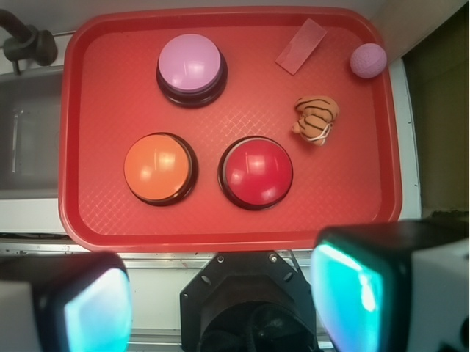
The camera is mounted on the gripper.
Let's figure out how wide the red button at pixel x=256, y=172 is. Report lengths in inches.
3.2 inches
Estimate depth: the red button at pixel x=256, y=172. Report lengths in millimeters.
263 millimeters
